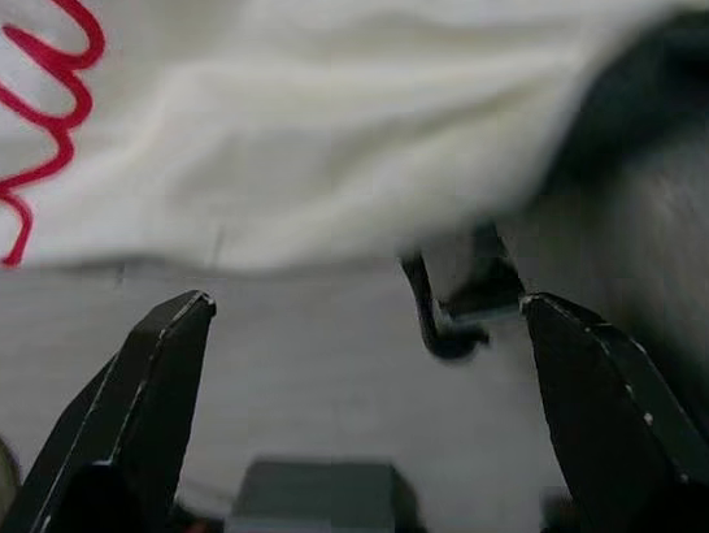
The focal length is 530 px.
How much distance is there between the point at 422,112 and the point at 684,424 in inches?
2.53

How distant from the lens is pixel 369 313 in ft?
1.92

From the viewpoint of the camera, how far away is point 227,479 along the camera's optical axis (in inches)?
24.14

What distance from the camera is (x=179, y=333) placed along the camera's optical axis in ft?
0.29

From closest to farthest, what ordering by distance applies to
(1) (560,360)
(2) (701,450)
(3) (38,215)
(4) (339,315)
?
(2) (701,450)
(1) (560,360)
(3) (38,215)
(4) (339,315)

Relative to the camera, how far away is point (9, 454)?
2.033ft

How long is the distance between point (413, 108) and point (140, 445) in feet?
0.24

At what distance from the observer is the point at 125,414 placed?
0.230 feet

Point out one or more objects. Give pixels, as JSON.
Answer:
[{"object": "black hook", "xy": [426, 304]}]

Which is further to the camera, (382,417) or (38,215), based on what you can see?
(382,417)

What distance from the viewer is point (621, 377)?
0.08 metres

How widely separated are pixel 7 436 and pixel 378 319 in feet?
1.52

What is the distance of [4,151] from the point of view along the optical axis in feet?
0.42

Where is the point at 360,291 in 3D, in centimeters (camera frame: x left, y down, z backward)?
(-0.6, 2.7, -58.0)

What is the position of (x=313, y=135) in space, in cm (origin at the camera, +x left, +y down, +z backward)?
(0.8, -2.6, -10.5)

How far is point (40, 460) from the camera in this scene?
6.6cm

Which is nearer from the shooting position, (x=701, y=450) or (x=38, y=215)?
(x=701, y=450)

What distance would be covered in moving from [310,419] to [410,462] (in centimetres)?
12.8
